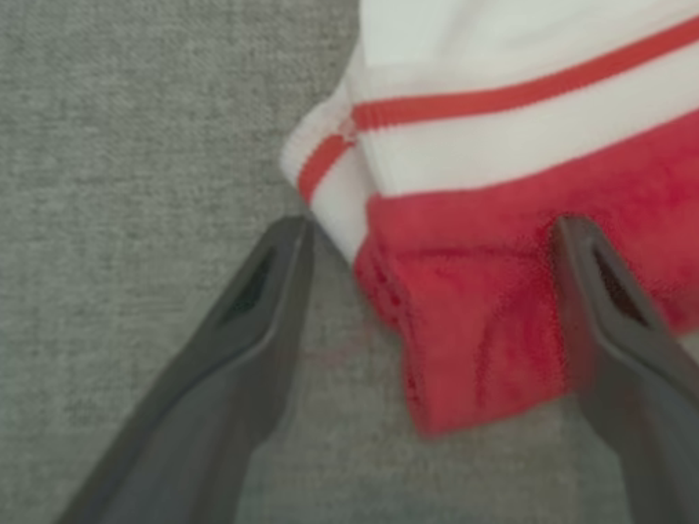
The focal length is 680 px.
[INFO] the point at (477, 505) observed depth (cm): 9
[INFO] lens-to-point at (543, 374) distance (cm): 9
[INFO] the point at (352, 137) distance from viewpoint (cm): 10
[INFO] range to the point at (457, 486) (cm): 9
[INFO] camera depth of the point at (465, 461) (cm): 9
[INFO] depth to the point at (26, 341) (cm): 10
[INFO] the point at (465, 461) / the point at (396, 86) distance (cm): 6
[INFO] range to the point at (396, 86) (cm): 10
